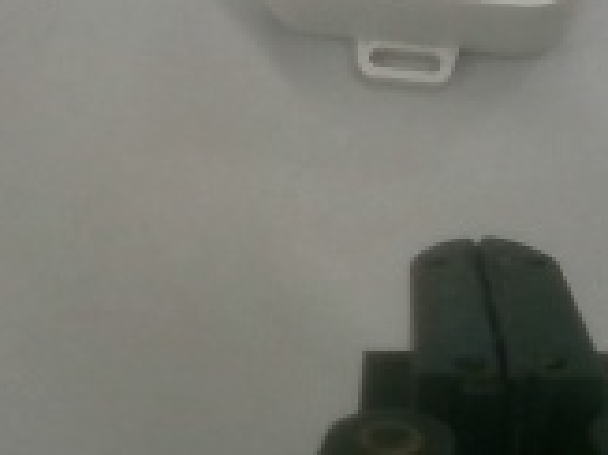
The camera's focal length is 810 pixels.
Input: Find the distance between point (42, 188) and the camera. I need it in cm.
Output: 19.5 centimeters
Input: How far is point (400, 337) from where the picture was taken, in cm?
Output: 17.7 centimeters
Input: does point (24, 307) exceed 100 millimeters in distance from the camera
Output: yep
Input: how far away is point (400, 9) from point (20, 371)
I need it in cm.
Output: 11.5 centimeters
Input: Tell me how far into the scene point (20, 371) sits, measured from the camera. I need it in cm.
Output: 18.8 centimeters
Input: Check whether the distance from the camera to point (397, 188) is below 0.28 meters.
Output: yep
